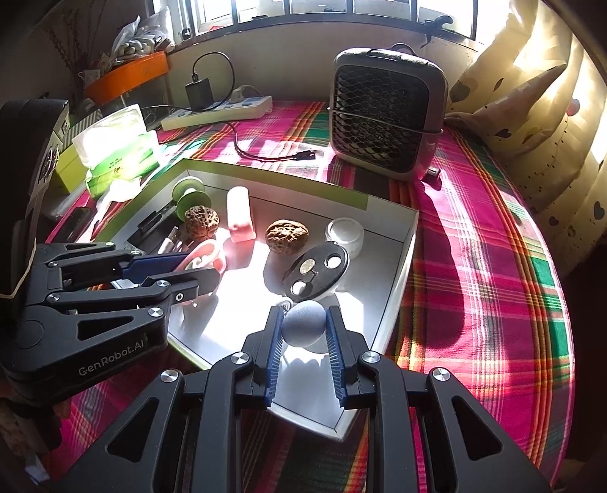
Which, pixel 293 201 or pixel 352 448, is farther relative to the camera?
pixel 293 201

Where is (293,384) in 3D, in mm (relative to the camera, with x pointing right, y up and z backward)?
(-5, -73, -118)

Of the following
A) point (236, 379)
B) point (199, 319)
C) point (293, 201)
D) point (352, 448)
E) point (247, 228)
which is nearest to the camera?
point (236, 379)

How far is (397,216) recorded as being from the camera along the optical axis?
157mm

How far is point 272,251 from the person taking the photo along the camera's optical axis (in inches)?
6.50

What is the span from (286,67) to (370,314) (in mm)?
551

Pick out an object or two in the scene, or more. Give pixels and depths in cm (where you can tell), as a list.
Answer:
- pale grey-blue ball [304,328]: 10.6 cm
- grey mesh-front heater [387,110]

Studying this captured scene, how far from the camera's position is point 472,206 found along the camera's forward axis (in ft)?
0.67

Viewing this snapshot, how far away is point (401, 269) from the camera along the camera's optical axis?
0.13 metres

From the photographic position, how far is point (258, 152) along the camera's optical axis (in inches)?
10.91

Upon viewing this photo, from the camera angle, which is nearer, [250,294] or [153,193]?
[250,294]

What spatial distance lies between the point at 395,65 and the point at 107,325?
0.26 meters

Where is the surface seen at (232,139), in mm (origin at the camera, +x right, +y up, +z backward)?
(-104, 173, -312)

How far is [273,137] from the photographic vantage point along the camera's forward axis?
307mm

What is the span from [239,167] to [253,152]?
9.9 centimetres

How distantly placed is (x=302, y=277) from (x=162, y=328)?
87 millimetres

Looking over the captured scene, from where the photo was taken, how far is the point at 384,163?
8.24 inches

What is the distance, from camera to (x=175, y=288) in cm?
11.7
